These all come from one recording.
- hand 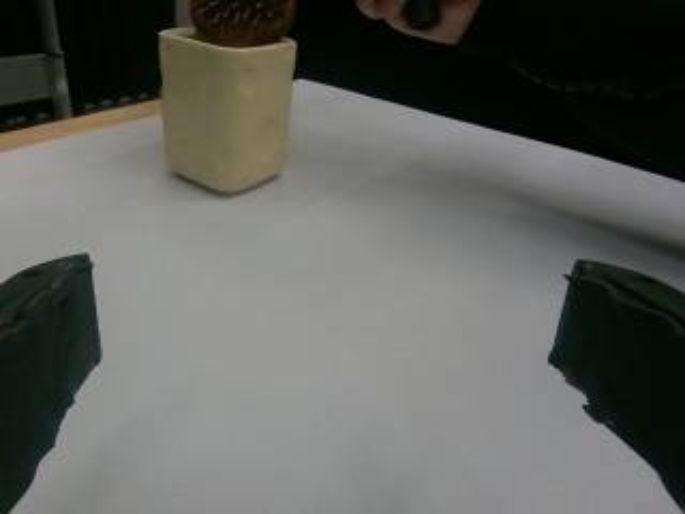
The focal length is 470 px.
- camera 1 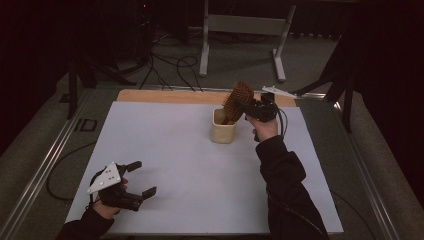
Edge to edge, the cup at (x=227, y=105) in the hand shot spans 3.9 inches.
